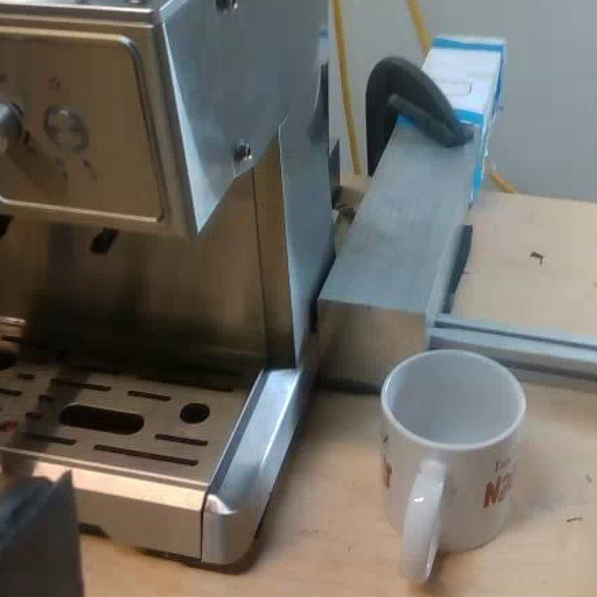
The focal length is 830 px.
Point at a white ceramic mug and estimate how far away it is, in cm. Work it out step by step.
Pixel: (461, 421)
Edges: (450, 349), (459, 551)
Size in pixels = √((459 - 450)² + (551 - 349)²) = 202 px
True size ≈ 12.1 cm
Depth = focal length · true size / size in pixels = 830 · 12.1 / 202 = 49.7 cm
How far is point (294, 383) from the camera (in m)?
0.56
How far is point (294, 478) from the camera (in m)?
0.56
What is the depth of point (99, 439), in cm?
51.3
